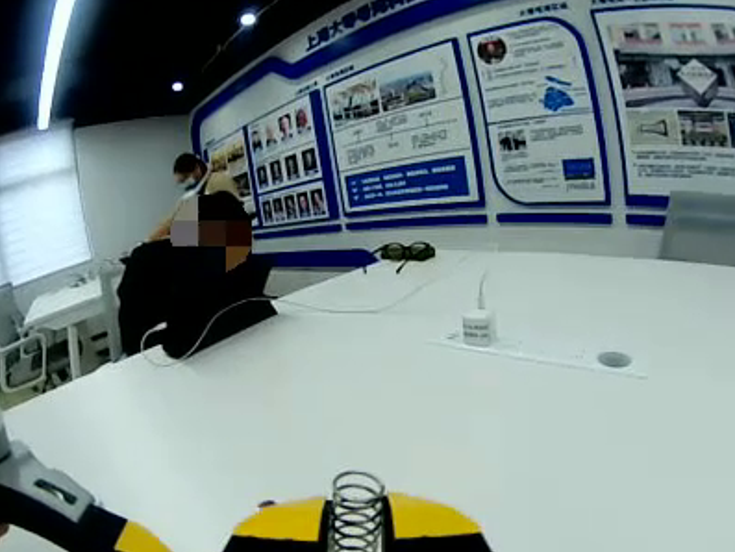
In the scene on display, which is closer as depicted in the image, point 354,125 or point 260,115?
point 354,125

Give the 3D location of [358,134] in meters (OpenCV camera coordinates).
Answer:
(-0.064, -1.049, 2.746)

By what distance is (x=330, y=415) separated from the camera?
0.356 metres

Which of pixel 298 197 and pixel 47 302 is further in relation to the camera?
pixel 298 197

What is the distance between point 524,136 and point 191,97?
4154 millimetres

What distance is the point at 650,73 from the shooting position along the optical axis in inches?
53.62

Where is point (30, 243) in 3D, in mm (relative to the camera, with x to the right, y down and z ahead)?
(-3651, -469, 3061)

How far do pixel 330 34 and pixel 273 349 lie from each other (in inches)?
113.09

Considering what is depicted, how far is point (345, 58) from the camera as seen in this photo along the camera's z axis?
260.4 centimetres

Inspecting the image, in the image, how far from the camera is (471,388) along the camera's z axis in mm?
370

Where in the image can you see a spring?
(352, 539)

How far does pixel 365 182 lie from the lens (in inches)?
111.60

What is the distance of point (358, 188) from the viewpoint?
2903 mm

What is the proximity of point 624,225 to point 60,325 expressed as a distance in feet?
9.469

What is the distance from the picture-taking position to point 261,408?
38.6cm

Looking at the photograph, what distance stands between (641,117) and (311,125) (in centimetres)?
240.9

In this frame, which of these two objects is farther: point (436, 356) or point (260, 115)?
point (260, 115)

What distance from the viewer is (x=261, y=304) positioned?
73.0 centimetres
